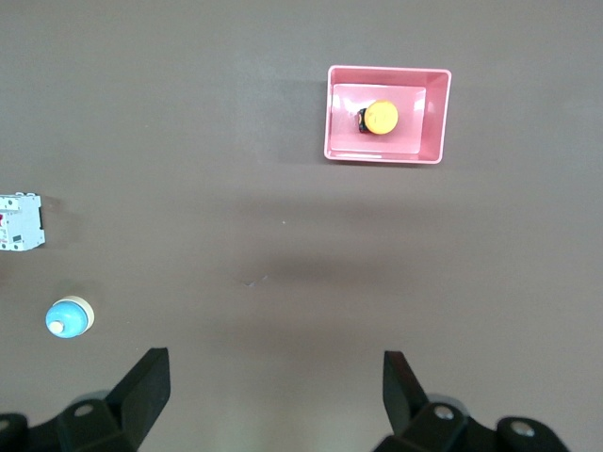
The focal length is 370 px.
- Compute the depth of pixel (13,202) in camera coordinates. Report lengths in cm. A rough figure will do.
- 50 cm
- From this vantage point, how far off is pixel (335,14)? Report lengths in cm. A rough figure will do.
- 48 cm
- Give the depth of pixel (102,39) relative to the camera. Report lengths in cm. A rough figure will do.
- 49 cm
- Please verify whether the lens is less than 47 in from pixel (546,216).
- yes
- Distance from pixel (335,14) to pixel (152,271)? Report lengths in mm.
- 455 mm
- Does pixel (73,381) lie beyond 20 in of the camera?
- yes
